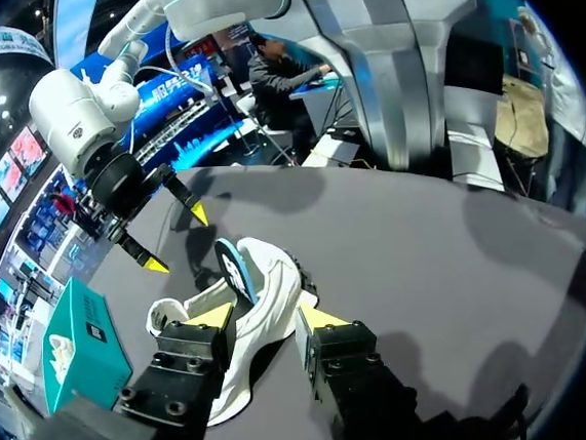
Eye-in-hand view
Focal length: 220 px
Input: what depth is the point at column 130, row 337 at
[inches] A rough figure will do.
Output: 13 inches
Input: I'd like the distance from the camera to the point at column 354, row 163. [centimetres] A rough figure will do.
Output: 82 centimetres
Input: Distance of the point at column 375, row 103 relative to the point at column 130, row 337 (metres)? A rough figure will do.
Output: 0.90 metres
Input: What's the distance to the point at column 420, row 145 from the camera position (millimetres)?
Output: 596 millimetres
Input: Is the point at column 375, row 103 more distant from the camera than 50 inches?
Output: No
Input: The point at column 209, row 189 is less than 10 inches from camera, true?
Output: No
